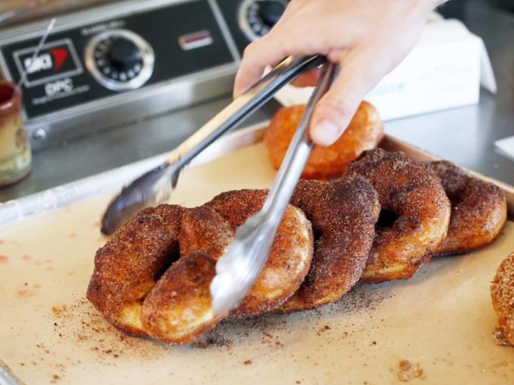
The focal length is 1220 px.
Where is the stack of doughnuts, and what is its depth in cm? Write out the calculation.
Pixel: (303, 246)
Edges: (87, 295), (500, 191)
Apparent span = √((500 - 87)² + (295 - 191)²) = 426 px
Real span ≈ 30.6 cm
Depth = focal length · real span / apparent span = 1220 · 30.6 / 426 = 87.6 cm
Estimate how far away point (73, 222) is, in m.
1.008
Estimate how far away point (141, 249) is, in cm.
86.4
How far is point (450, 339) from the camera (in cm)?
84.8
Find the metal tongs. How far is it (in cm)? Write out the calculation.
Pixel: (274, 203)
Edges: (213, 310), (311, 55)
Apparent span = √((311 - 213)² + (310 - 55)²) = 273 px
Real span ≈ 18.6 cm
Depth = focal length · real span / apparent span = 1220 · 18.6 / 273 = 83.1 cm
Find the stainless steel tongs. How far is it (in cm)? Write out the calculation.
Pixel: (269, 214)
Edges: (217, 314), (335, 66)
Apparent span = √((335 - 217)² + (314 - 66)²) = 275 px
Real span ≈ 17.6 cm
Depth = focal length · real span / apparent span = 1220 · 17.6 / 275 = 78.1 cm
